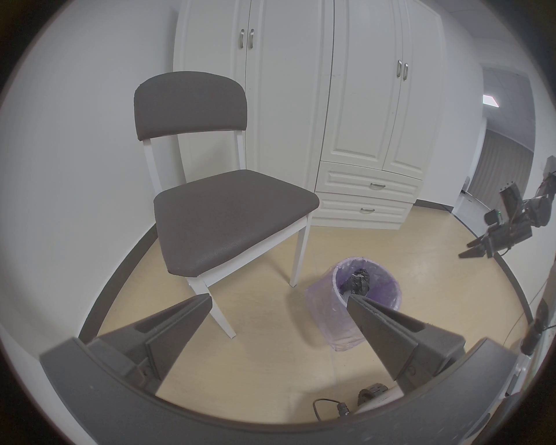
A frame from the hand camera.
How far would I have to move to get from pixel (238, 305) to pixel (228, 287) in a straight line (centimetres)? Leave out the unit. 10.0
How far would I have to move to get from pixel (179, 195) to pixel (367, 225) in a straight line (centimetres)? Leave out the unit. 115.3
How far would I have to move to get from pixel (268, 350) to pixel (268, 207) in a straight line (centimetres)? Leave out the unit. 48.5
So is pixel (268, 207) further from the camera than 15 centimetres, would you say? Yes.
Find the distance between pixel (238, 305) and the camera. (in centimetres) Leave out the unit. 55.9
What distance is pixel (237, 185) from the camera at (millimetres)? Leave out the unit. 435
